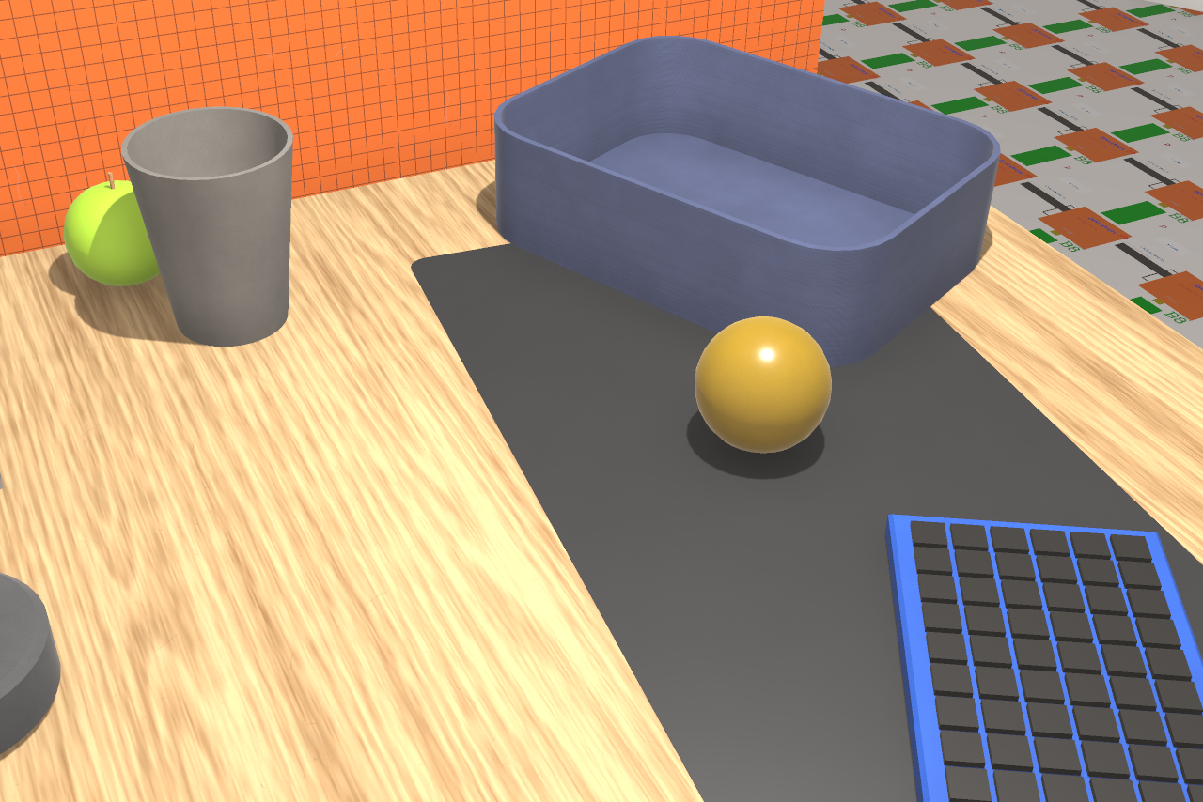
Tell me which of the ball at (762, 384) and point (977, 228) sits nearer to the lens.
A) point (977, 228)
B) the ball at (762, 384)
B)
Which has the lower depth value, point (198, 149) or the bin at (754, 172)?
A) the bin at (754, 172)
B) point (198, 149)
B)
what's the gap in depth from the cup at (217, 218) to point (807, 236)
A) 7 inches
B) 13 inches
A)
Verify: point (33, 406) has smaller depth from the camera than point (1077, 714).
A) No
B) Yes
A)
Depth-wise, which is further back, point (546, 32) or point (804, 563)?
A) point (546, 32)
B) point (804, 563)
A)
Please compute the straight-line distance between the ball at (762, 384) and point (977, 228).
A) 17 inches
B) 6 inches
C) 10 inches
C)
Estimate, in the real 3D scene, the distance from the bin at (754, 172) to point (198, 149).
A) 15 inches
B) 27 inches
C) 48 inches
A)
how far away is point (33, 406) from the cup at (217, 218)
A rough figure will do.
6 inches
